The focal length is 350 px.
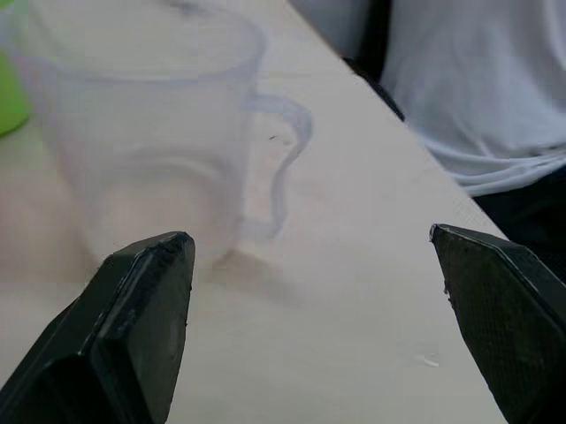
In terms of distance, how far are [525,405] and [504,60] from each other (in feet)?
2.157

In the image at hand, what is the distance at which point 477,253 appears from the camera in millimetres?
76

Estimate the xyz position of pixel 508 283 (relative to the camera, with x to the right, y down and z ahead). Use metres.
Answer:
(0.044, 0.014, 0.067)

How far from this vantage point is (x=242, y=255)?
0.188m

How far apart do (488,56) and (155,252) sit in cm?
66.6

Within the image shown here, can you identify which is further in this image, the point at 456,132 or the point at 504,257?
the point at 456,132

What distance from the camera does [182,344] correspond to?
0.289ft

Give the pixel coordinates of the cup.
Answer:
(151, 132)

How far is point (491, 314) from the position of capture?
7.2cm

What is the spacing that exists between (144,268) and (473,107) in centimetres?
65.8

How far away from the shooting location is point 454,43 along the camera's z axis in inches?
22.64

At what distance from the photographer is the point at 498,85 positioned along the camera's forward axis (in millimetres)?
574

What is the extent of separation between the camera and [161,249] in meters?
0.078

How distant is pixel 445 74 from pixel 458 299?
0.616 metres

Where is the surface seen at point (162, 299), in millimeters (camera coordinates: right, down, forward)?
(-24, 18, 70)

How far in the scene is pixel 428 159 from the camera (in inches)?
11.50

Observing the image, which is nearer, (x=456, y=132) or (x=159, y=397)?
(x=159, y=397)

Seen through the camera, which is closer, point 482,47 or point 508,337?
point 508,337
